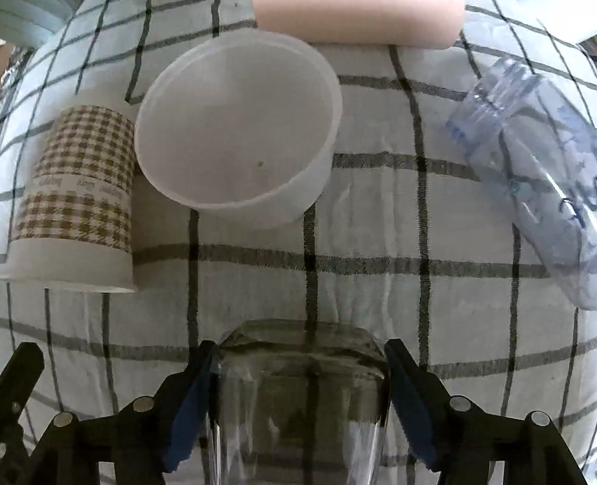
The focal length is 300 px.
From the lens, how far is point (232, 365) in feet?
0.281

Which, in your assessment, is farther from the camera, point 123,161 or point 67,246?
point 123,161

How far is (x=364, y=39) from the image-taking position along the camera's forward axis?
13.7 centimetres

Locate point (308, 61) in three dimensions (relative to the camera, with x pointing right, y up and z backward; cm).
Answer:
(0.3, 5.9, -8.4)

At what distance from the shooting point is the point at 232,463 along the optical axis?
0.075m

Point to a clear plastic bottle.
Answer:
[567,196]

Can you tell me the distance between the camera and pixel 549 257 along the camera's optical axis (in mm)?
103

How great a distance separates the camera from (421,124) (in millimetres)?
143

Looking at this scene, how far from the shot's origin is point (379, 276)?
0.136 metres

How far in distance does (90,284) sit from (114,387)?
8.7 cm

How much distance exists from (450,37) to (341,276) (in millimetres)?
143

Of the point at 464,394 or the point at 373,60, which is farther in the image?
the point at 373,60

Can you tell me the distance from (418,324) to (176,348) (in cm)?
12.2

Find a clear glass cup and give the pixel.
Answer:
[299,438]

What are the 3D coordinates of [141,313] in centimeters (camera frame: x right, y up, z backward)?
(-8.4, -3.7, -14.1)

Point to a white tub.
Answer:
(238, 128)

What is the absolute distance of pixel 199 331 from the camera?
0.452 feet

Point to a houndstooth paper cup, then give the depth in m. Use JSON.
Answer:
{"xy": [74, 201], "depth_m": 0.094}

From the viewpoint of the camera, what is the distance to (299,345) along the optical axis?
0.296 ft

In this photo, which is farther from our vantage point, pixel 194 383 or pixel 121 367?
pixel 121 367

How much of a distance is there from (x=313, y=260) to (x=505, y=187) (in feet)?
0.317
